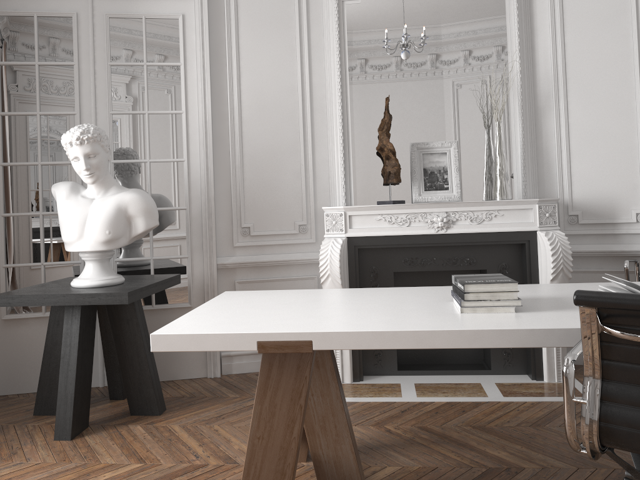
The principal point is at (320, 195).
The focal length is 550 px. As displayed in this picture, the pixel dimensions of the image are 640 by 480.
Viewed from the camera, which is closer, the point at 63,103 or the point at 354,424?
the point at 354,424

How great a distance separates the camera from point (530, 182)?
3849 millimetres

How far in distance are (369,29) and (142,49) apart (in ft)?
5.25

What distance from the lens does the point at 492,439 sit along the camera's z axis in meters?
2.64

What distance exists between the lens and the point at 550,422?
2.82 m

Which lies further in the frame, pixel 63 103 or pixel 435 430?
pixel 63 103

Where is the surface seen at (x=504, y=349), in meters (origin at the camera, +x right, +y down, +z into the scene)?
(1.20, 1.01, 3.60)

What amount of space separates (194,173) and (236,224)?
0.46 meters

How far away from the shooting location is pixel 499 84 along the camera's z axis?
12.7 feet

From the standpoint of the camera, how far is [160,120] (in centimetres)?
380

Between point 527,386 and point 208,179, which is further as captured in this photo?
point 208,179

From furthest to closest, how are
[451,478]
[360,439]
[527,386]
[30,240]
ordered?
1. [30,240]
2. [527,386]
3. [360,439]
4. [451,478]

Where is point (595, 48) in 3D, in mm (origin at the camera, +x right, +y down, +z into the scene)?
(1871, -997, 3755)

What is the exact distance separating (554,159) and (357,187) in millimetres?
1382

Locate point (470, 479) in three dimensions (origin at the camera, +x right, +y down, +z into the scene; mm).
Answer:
(619, 1170, 2276)

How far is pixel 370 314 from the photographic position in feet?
6.54

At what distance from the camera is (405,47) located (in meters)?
3.96

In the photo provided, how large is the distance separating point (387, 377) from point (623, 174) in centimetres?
207

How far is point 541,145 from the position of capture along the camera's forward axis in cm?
388

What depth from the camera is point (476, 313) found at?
1.94 meters

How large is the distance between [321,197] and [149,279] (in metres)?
1.35

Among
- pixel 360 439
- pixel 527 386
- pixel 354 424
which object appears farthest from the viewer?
pixel 527 386

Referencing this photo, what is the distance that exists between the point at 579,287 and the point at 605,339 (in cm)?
117
